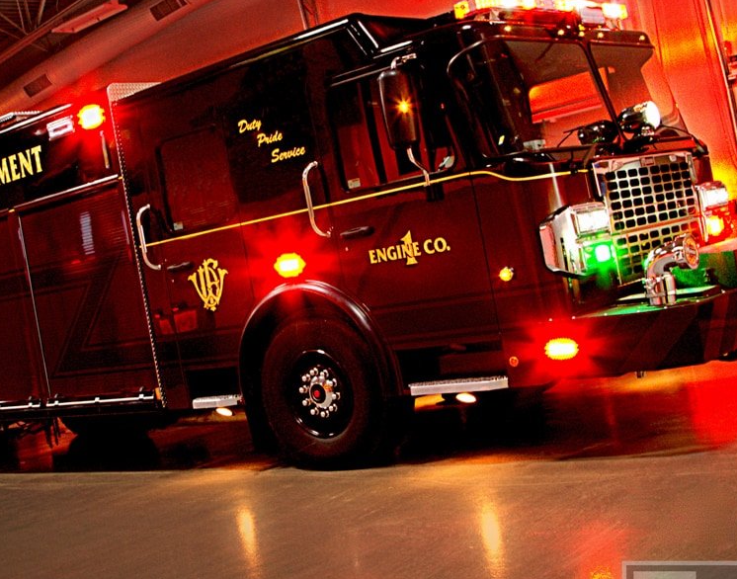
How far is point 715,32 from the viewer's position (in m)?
10.8

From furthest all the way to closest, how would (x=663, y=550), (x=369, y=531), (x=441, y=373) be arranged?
(x=441, y=373) → (x=369, y=531) → (x=663, y=550)

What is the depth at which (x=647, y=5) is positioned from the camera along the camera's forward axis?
11177 millimetres

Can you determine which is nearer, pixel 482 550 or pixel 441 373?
pixel 482 550

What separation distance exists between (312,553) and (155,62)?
464 inches

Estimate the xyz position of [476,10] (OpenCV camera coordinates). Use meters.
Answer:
(0.65, -1.67, 6.72)

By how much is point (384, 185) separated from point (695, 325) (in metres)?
1.96

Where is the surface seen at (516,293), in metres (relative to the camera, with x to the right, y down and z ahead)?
(0.83, 0.02, 6.45)

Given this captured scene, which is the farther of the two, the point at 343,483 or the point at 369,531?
the point at 343,483

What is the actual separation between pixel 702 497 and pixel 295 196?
10.4 ft

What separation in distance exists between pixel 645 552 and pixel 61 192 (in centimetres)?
561

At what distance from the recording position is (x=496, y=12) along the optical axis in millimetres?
6802

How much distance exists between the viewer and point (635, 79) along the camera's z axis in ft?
25.4

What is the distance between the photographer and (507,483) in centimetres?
637

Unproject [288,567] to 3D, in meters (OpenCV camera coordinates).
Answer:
(-0.38, 1.30, 5.40)

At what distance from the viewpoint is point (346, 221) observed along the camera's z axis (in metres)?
7.05

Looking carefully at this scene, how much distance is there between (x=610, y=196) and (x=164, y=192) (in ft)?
10.3

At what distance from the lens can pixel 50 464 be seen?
35.0ft

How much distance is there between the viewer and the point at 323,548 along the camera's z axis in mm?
5620

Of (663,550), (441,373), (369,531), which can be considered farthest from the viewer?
(441,373)

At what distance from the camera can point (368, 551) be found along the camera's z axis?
5.44m

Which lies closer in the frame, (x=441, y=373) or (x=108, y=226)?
(x=441, y=373)

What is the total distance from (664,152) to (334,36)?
2.18 meters
